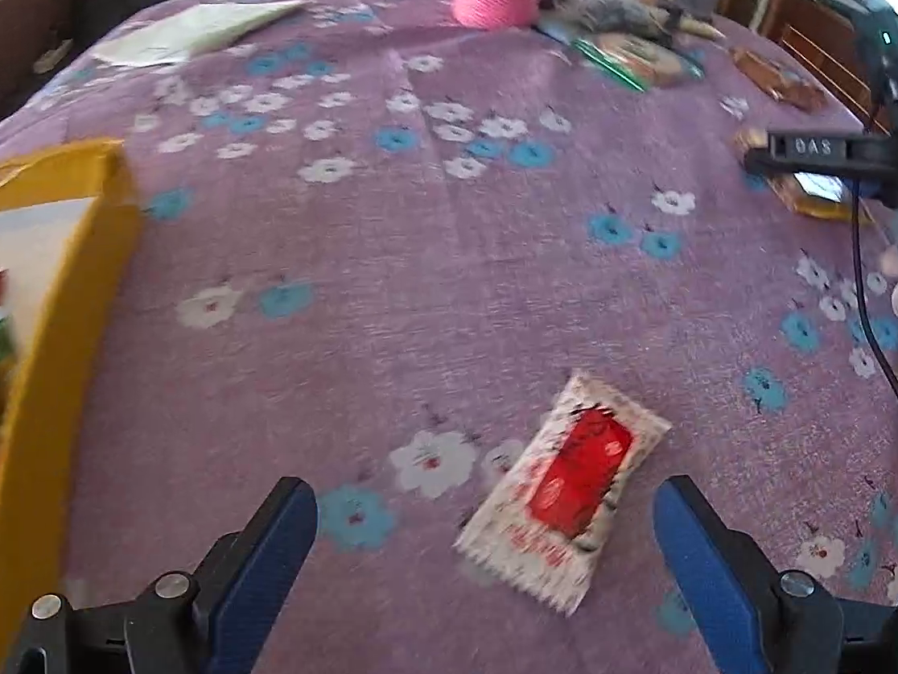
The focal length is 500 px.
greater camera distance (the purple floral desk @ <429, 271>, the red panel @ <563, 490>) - the purple floral desk
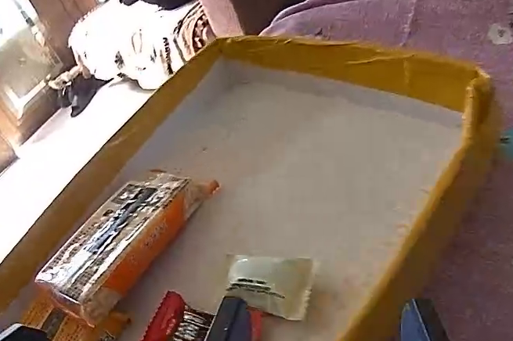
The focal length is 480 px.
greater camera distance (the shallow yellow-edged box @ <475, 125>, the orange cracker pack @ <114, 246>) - the orange cracker pack
